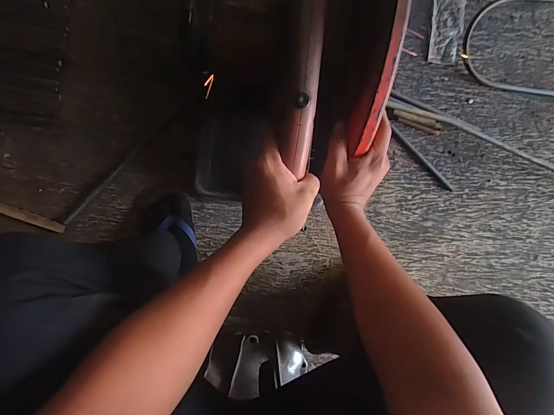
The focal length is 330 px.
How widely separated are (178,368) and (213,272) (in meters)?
0.084

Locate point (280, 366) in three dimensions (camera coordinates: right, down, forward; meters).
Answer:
(0.006, 0.313, 0.614)

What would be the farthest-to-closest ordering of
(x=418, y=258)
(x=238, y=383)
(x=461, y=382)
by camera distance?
1. (x=418, y=258)
2. (x=238, y=383)
3. (x=461, y=382)

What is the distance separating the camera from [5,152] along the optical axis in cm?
62.5

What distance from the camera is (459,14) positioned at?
766 mm

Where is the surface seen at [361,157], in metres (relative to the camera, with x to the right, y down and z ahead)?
(0.099, -0.057, 0.392)

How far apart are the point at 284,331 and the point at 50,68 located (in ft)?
2.247

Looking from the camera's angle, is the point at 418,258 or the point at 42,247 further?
the point at 418,258

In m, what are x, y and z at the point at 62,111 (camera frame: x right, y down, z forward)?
(-0.409, -0.178, 0.638)

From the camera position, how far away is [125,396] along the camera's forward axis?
208 millimetres

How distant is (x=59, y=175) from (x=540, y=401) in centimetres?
79.3

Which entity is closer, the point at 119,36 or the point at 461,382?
the point at 461,382

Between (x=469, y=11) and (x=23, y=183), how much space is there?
1003mm

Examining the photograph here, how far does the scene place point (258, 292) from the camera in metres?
0.695

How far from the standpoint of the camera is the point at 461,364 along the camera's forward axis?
0.255 m

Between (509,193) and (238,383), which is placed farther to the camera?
(509,193)

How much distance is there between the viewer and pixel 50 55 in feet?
2.061

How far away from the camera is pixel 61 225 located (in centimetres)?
63.5

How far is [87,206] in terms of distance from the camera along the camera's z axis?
2.124 feet

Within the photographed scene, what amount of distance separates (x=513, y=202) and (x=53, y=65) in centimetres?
101.5

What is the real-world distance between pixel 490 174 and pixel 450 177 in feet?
0.325

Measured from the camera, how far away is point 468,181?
0.767 metres

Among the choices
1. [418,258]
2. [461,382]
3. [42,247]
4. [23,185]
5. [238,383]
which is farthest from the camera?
[418,258]
